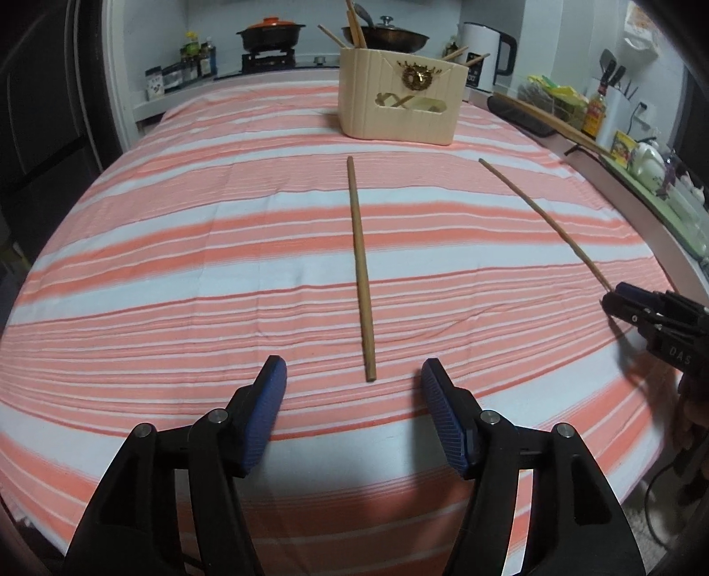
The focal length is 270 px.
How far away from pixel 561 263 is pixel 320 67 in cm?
81.6

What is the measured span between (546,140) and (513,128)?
0.100 m

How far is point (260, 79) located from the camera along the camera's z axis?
53.3cm

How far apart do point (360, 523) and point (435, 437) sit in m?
0.049

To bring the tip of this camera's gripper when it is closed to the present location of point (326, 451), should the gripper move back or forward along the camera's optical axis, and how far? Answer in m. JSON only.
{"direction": "back", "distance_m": 0.032}

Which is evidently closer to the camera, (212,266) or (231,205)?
(212,266)

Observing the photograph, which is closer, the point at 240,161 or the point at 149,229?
the point at 149,229

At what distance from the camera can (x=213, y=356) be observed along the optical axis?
12.2 cm

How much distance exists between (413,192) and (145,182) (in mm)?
307

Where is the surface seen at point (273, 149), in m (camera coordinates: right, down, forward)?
(-0.091, -0.167, 0.279)

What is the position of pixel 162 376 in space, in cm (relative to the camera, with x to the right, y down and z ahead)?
(-9.7, 4.3, 11.1)

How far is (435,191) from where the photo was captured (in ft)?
0.764

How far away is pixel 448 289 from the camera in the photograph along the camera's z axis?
0.158 meters

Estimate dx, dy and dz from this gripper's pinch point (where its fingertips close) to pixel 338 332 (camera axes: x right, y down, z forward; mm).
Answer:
(-7, -15, 5)

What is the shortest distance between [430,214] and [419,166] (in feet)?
0.311

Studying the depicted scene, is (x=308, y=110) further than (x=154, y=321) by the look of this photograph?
Yes

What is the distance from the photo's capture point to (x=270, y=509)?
0.080 meters

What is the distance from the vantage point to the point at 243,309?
0.462 ft

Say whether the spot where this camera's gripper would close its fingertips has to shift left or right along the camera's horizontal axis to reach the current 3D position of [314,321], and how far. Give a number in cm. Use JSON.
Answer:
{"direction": "left", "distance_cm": 1.9}

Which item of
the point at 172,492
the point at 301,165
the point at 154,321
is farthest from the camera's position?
the point at 301,165

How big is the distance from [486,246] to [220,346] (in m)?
0.191

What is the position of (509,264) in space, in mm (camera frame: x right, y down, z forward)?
(116, -21, 178)

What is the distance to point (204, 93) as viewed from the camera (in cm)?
51.5

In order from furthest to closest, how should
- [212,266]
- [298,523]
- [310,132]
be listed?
1. [310,132]
2. [212,266]
3. [298,523]

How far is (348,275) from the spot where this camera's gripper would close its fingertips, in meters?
0.055

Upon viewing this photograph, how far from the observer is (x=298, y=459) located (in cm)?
9.5

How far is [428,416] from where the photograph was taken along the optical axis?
11.0 cm
